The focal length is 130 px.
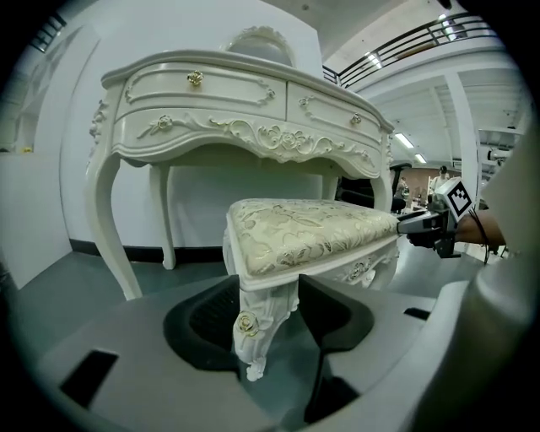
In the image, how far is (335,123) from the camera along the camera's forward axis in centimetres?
28.2

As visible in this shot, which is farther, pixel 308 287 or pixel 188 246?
pixel 188 246

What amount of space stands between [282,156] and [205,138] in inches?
6.47

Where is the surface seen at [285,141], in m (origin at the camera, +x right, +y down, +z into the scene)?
(0.034, -0.159, 0.255)

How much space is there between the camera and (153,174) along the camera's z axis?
432mm

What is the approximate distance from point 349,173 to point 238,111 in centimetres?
35.5

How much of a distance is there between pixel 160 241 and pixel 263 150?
2.187 feet

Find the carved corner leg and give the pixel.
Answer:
(257, 329)

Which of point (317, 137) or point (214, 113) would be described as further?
point (317, 137)

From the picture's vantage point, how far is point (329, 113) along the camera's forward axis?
272 millimetres

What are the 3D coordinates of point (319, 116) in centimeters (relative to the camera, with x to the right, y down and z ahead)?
(12.7, -25.3, 27.0)

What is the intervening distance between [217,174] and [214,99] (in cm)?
44.7

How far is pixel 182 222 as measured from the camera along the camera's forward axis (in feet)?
2.014

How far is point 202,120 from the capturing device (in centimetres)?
19.5

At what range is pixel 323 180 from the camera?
75.0cm

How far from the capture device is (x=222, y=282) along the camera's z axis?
8.1 centimetres

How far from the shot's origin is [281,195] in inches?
29.42

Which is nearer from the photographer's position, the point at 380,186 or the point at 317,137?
the point at 317,137
